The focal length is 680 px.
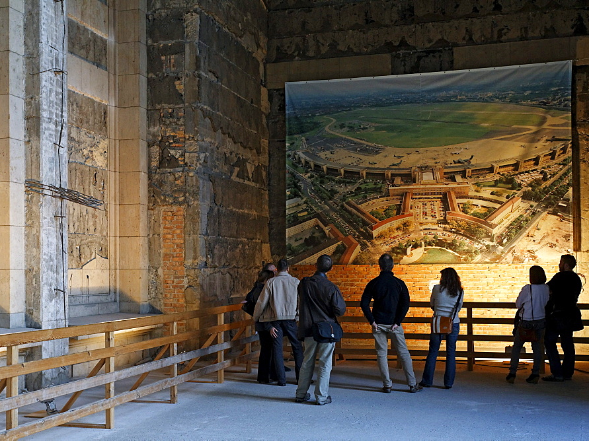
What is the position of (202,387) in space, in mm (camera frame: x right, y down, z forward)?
(-1077, 1957, 7984)

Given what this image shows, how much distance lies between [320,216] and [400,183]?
5.15 feet

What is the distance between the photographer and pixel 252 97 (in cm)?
1230

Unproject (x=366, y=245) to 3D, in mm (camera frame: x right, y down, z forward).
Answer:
(1292, 444, 12172)

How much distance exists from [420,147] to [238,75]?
11.1 feet

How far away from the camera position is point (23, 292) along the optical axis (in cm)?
736

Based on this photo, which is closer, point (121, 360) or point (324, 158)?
point (121, 360)

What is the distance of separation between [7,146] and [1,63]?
907 mm

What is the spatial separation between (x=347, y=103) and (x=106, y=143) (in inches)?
180

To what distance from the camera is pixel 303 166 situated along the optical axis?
12.6 metres

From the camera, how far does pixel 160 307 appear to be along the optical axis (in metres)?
10.2

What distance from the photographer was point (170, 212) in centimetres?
1020

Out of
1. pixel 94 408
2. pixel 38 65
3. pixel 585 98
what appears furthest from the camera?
pixel 585 98

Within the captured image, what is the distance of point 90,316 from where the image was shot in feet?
29.9

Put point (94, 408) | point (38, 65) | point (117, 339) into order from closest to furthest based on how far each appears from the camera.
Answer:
point (94, 408), point (38, 65), point (117, 339)

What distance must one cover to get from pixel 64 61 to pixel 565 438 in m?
6.43

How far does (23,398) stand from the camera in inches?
191

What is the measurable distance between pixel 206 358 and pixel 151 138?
3.44m

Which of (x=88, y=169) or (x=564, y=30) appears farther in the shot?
(x=564, y=30)

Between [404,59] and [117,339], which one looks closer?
[117,339]

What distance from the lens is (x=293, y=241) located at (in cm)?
1255

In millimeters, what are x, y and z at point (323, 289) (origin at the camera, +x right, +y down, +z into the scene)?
(299, 710, 6989)

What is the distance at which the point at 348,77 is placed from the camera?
12551mm
